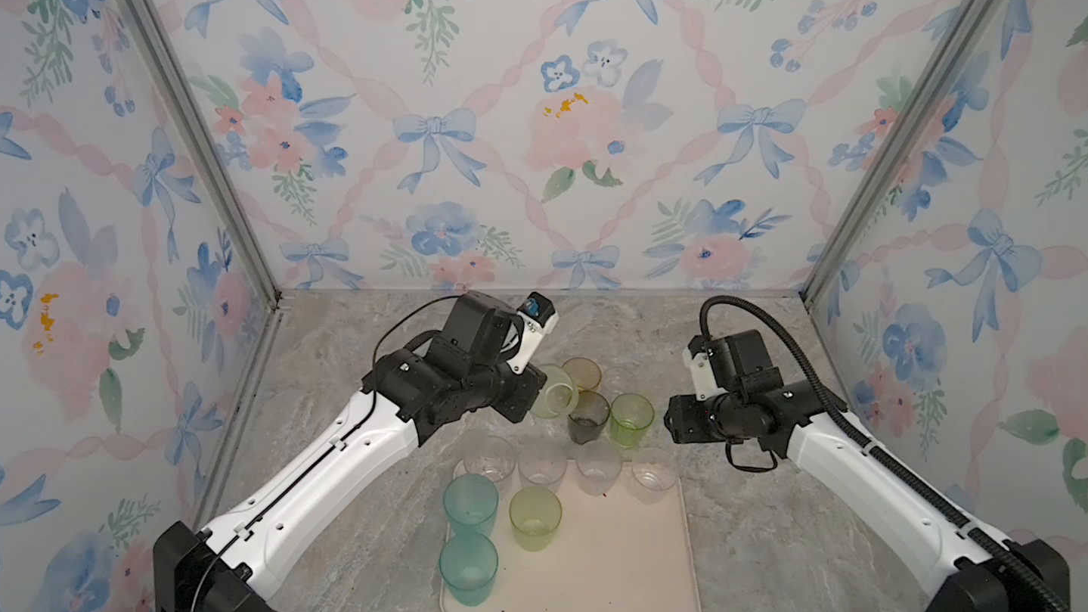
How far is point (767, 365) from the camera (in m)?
0.660
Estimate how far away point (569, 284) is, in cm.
128.0
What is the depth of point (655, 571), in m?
0.864
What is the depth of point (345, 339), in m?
1.170
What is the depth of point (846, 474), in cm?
52.8
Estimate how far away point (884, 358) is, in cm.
105.1
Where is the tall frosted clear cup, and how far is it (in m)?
(543, 461), 0.936 m
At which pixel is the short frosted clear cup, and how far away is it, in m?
(598, 464), 0.949 m
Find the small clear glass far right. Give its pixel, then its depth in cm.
(652, 471), 94.7 cm
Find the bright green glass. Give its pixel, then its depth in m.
(626, 419), 1.029 m
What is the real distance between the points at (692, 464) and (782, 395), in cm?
41.8
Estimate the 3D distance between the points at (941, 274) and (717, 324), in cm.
39.2
